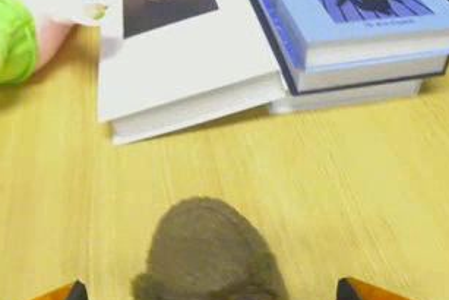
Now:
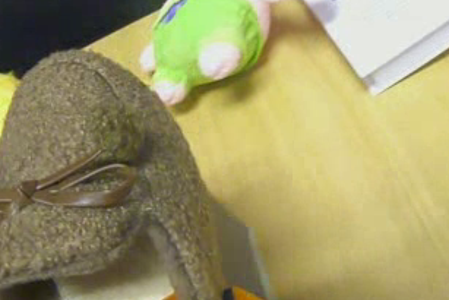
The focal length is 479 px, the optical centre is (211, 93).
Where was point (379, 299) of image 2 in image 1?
out of view
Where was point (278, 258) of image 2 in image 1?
out of view
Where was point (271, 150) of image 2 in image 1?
out of view
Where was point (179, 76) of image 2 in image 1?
out of view
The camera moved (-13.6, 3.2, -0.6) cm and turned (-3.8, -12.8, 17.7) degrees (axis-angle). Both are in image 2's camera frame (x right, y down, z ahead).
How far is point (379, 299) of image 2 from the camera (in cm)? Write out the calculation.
Match in image 1: out of view, so can't triangulate
Depth by eye ~ 30.4 cm
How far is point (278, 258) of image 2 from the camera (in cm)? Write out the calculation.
Match in image 1: out of view, so can't triangulate
Depth by eye ~ 36.5 cm
